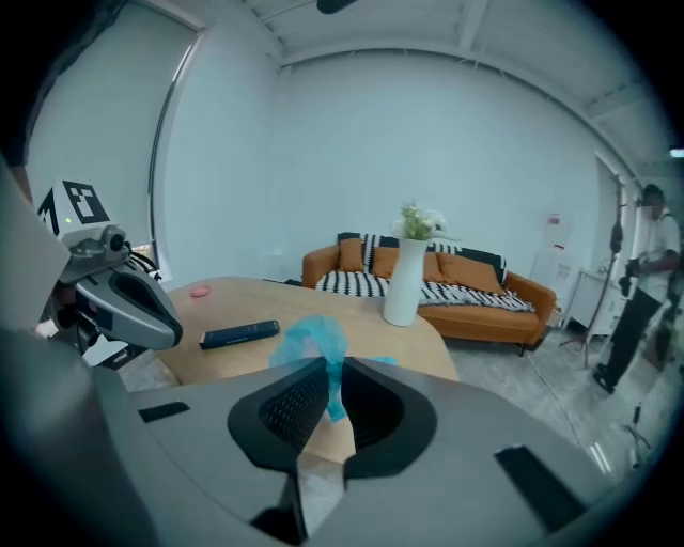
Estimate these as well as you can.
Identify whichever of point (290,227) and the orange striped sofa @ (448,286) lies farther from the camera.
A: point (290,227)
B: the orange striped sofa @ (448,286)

A

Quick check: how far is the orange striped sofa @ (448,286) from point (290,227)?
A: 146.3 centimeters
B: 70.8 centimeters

A

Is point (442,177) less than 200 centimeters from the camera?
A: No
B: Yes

B

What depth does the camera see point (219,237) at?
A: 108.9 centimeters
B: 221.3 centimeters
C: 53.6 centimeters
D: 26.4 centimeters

A

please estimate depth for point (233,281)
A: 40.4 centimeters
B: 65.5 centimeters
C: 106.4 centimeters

B

